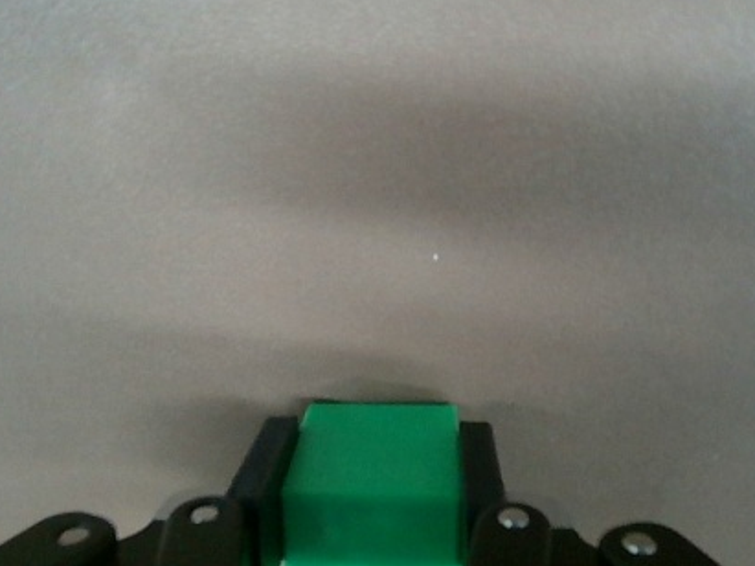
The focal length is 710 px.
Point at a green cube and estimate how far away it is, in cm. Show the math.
Position in the image: (371, 486)
Edges: (285, 523), (462, 523)
Size in pixels = 462 − 285 = 177 px
True size ≈ 3.1 cm
Depth = focal length × true size ÷ size in pixels = 710 × 3.1 ÷ 177 = 12.4 cm
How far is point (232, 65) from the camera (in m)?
0.14
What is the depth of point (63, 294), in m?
0.15
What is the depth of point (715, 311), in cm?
15.5
